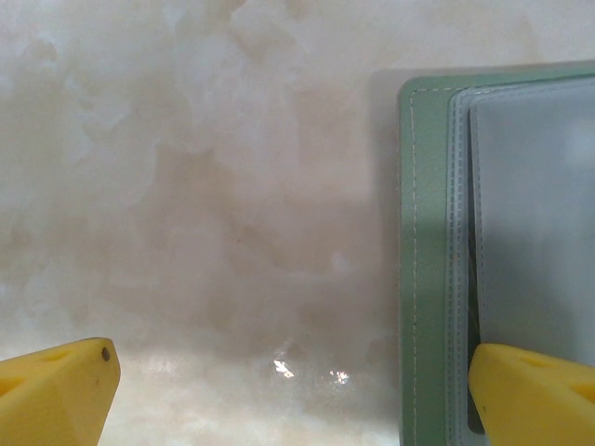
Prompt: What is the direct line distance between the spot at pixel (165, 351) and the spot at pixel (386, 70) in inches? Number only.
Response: 4.4

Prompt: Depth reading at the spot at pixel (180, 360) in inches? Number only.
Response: 4.8

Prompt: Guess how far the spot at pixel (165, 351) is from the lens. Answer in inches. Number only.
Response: 4.8

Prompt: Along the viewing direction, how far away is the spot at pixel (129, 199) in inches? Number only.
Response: 4.8

